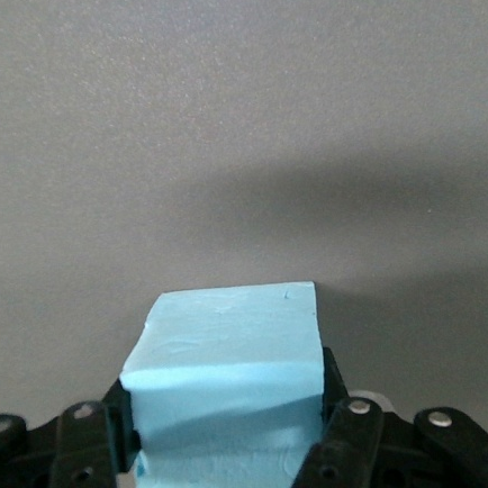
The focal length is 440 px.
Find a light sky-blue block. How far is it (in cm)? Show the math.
Location: (223, 369)
Edges: (133, 397), (322, 382)
Size in the image = sqrt((322 - 133)^2 + (397 - 382)^2) = 190 px
Physical size ≈ 5.4 cm
Depth = focal length * physical size / size in the image = 440 * 5.4 / 190 = 12.5 cm
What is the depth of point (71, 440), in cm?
9.9
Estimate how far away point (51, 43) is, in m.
0.16
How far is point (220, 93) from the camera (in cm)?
15.7
